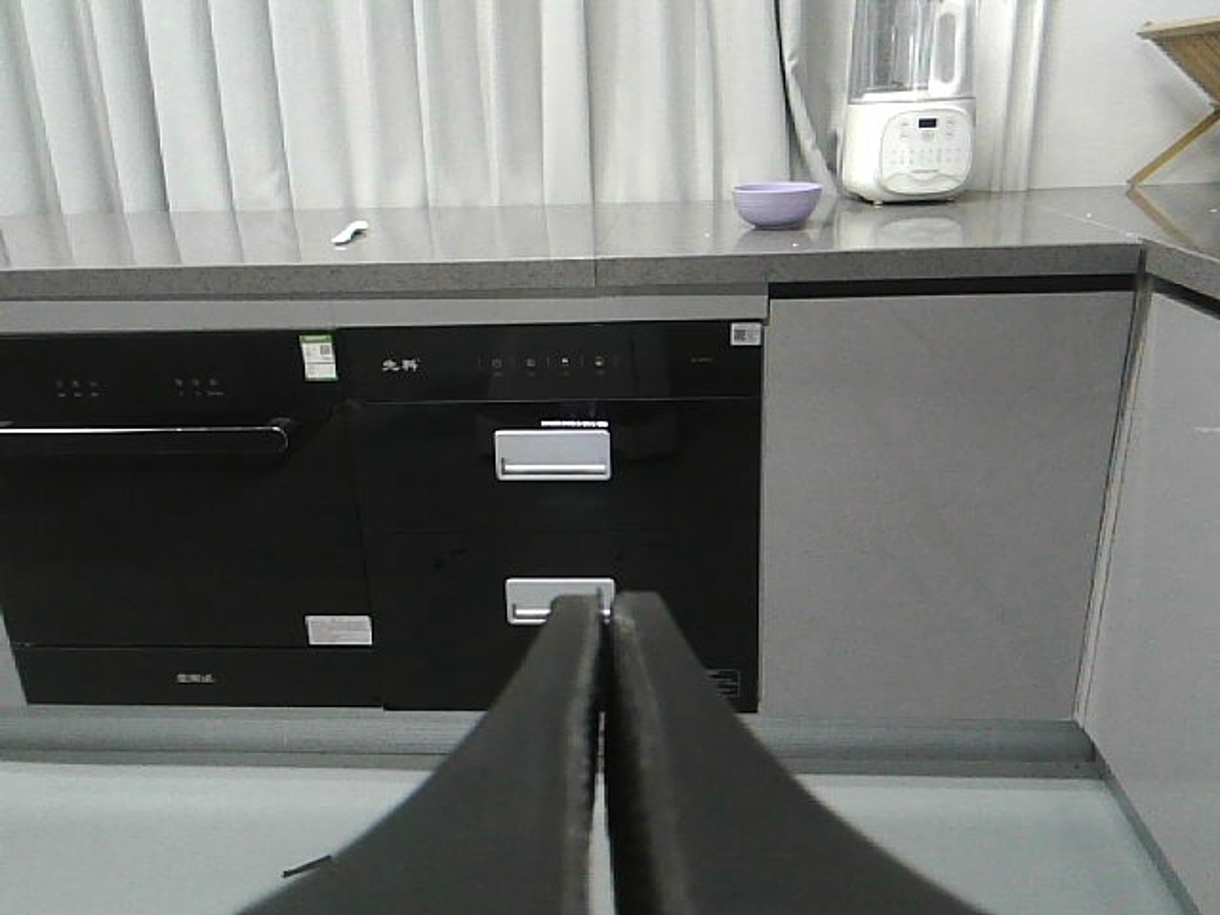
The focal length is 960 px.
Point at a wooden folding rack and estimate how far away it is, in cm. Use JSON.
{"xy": [1188, 42], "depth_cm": 153.0}
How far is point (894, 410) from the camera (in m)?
1.294
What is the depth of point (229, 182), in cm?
190.0
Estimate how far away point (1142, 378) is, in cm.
121.4
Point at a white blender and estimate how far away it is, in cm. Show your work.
Pixel: (908, 124)
Opposite edges: (849, 101), (973, 101)
Size in pixels = 973 - 849 = 124 px
True size ≈ 19.7 cm
Depth = focal length · true size / size in pixels = 960 · 19.7 / 124 = 152.5 cm
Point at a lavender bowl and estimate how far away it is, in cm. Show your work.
Pixel: (776, 204)
Opposite edges: (734, 204), (814, 204)
Size in pixels = 814 - 734 = 80 px
True size ≈ 11.4 cm
Depth = focal length · true size / size in pixels = 960 · 11.4 / 80 = 136.8 cm
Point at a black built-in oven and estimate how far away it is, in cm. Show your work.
Pixel: (540, 462)
Opposite edges: (363, 516), (757, 516)
Size in pixels = 757 - 363 = 394 px
True size ≈ 57.6 cm
Depth = focal length · true size / size in pixels = 960 · 57.6 / 394 = 140.3 cm
